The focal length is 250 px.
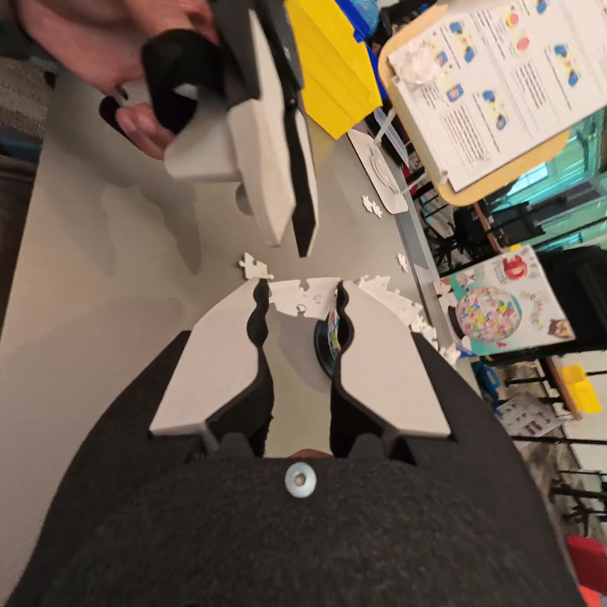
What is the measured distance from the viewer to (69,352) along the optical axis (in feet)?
0.486

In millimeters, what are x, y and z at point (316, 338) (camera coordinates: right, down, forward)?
(15, 39, 285)

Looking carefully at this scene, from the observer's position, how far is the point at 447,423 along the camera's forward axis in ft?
0.208

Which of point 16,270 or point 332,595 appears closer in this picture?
point 332,595

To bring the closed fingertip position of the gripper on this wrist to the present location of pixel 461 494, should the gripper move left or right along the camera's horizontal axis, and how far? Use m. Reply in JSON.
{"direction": "right", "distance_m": 0.032}

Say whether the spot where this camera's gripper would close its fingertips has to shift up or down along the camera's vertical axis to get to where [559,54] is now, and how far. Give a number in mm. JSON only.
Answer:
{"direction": "up", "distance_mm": 426}

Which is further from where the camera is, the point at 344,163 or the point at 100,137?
the point at 344,163

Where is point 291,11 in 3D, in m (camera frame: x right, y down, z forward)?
(-0.017, -0.388, 0.338)

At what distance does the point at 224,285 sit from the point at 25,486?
16.4 centimetres

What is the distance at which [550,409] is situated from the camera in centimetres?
180.2

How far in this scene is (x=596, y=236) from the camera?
4587 millimetres

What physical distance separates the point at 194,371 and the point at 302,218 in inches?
4.78

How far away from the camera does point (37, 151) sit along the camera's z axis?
225 mm

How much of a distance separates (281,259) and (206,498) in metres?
0.264

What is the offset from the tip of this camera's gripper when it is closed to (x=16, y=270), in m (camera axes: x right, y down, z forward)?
(-0.163, -0.009, 0.002)

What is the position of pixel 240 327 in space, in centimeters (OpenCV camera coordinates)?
(-2.3, 0.9, 9.3)

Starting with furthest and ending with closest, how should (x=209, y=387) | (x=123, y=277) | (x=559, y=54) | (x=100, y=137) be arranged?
(x=559, y=54) > (x=100, y=137) > (x=123, y=277) > (x=209, y=387)

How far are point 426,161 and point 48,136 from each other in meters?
0.551

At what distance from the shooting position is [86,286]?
16.4cm

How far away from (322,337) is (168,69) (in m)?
0.240

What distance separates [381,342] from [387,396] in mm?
21

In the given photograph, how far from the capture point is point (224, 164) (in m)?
0.114

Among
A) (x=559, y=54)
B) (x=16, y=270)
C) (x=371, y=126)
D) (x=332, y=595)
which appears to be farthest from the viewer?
(x=371, y=126)

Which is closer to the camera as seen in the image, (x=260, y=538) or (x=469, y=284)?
(x=260, y=538)

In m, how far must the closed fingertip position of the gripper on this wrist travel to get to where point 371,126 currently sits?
0.800

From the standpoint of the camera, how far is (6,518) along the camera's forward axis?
4.52 inches

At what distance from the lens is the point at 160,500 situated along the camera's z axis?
0.151 feet
